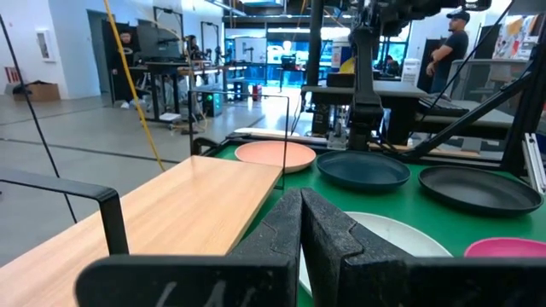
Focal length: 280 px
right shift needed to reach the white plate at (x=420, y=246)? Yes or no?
Yes
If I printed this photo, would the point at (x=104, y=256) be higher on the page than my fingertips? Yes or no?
No
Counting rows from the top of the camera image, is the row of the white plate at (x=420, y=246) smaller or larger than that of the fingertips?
Larger
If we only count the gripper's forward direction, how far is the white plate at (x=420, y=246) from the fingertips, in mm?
207 millimeters
